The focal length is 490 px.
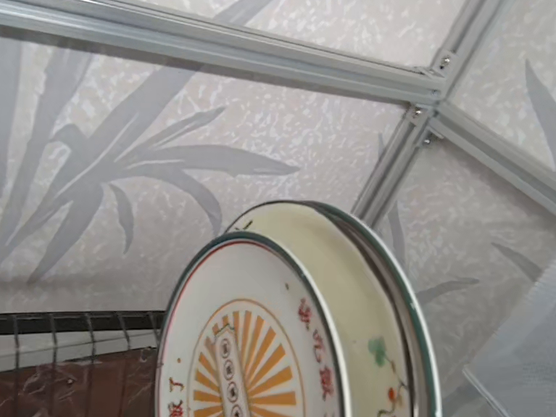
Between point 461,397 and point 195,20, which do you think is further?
point 461,397

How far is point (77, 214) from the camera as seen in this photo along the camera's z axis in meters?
0.514

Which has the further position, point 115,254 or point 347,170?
point 347,170

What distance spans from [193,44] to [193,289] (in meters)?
0.225

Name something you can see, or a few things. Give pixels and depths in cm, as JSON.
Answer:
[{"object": "white sunburst plate", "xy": [240, 402], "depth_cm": 27.4}, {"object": "cream plate", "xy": [371, 312], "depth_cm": 22.4}]

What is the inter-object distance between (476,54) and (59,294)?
0.588 metres

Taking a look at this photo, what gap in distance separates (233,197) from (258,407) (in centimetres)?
39.1

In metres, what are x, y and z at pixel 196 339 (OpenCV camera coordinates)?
(-0.057, 0.083, 0.319)

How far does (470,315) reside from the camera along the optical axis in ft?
2.187

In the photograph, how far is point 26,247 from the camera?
49.9cm

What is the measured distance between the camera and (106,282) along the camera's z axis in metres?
0.591

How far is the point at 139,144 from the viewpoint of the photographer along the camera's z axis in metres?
0.512

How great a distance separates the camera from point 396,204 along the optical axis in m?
0.754

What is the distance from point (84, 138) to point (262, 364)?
0.313m

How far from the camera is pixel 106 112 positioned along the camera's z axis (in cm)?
47.0

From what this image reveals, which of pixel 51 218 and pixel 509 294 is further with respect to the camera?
pixel 509 294

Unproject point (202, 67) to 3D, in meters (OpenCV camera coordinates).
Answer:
(-0.080, -0.132, 0.504)

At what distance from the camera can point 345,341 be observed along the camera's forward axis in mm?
240
